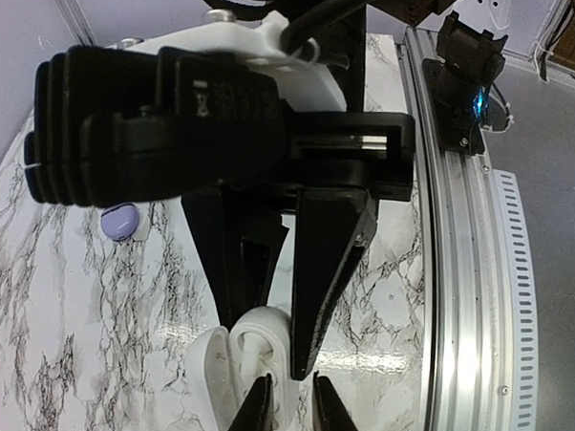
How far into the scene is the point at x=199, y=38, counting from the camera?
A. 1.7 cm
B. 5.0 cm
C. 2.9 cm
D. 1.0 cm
B
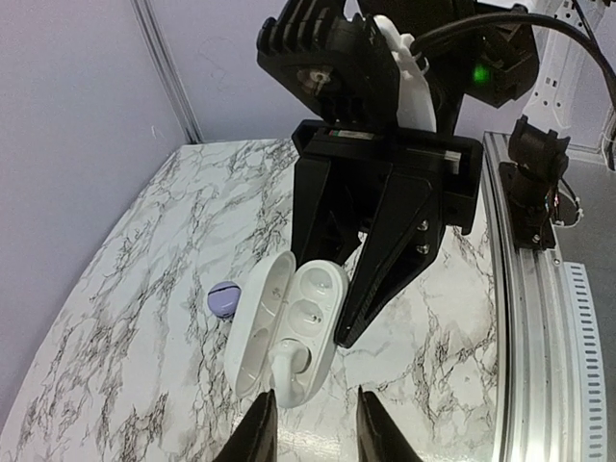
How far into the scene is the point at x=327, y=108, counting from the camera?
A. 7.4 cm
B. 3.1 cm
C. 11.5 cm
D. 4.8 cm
C
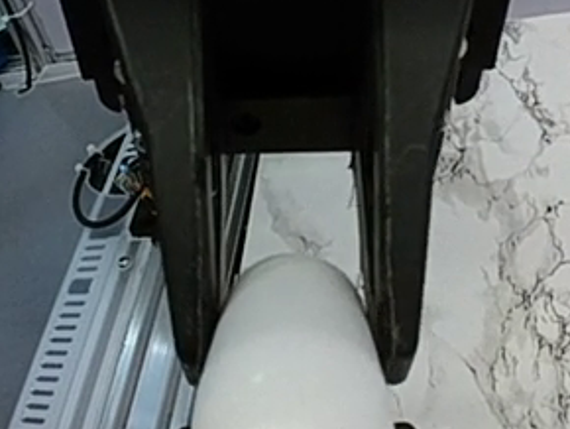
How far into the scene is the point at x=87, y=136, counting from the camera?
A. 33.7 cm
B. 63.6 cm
B
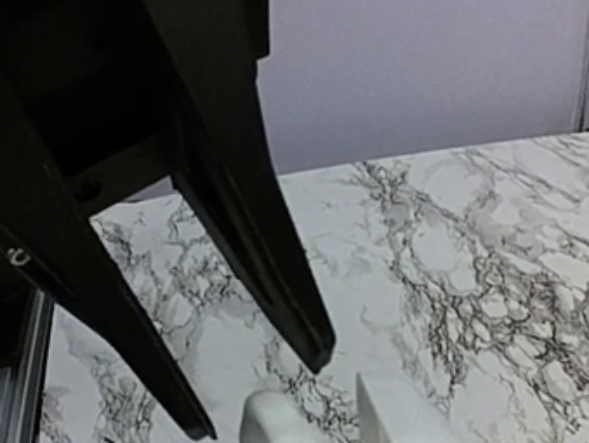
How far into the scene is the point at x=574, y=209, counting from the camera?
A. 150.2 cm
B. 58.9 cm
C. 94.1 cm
B
